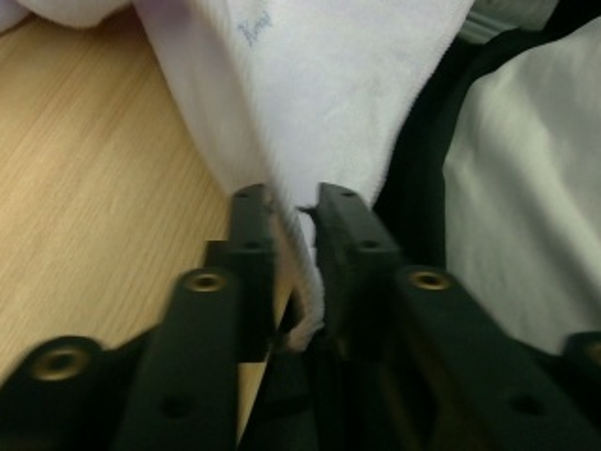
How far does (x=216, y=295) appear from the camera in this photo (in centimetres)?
7.0

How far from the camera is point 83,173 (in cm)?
14.1

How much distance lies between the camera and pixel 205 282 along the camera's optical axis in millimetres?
75

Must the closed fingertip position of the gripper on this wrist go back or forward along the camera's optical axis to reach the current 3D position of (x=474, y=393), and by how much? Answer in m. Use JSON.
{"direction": "back", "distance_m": 0.061}

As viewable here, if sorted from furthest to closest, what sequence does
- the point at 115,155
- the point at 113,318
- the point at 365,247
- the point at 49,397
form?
the point at 115,155 → the point at 113,318 → the point at 365,247 → the point at 49,397

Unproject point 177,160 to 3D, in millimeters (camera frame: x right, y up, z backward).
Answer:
(-47, 25, -151)

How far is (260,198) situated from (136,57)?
4.17 inches

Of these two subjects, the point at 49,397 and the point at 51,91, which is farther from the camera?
the point at 51,91

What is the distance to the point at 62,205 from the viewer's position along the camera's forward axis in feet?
0.443

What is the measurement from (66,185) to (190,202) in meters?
0.044

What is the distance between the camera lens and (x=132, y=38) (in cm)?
16.8

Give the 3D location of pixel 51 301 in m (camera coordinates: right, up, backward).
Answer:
(-0.080, -0.024, -0.123)

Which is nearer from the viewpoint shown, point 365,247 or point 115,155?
point 365,247

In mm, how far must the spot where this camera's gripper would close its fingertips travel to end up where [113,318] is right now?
67

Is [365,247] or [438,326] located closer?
[438,326]

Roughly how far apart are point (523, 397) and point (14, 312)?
13.5 cm

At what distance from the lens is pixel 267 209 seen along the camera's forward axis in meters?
0.103

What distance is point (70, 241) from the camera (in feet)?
0.431

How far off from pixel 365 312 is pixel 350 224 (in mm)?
20

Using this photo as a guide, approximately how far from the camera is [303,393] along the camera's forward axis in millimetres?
123

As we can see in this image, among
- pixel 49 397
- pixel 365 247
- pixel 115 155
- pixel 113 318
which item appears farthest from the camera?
pixel 115 155

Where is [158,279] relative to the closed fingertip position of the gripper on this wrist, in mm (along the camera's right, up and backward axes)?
(-47, -16, -21)

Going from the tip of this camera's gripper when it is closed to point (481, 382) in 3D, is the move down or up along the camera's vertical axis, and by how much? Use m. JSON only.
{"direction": "down", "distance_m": 0.018}

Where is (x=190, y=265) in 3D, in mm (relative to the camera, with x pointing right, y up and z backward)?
(-38, -14, -137)

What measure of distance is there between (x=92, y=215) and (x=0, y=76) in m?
0.071

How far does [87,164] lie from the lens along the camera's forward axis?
0.468 ft
